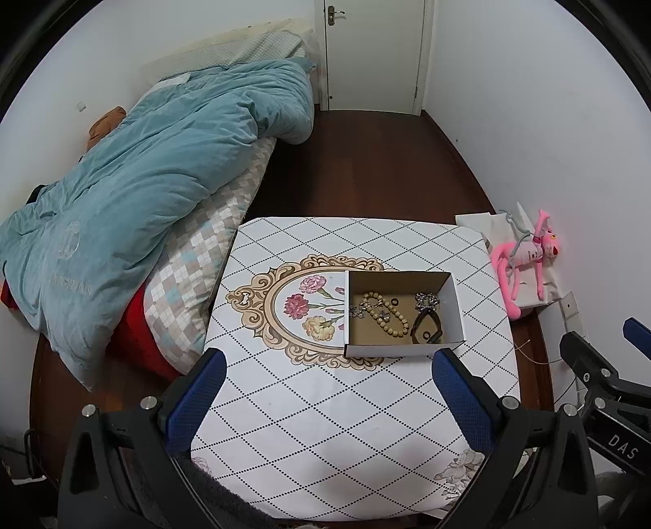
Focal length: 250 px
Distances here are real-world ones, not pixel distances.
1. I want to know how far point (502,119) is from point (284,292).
127.9 cm
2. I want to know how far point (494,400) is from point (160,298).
49.9 cm
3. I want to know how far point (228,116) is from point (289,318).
53.8 cm
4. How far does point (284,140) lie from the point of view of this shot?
95.2 cm
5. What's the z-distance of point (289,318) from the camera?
41.9 cm
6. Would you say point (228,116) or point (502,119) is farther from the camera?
Point (502,119)
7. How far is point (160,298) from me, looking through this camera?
39.5 cm
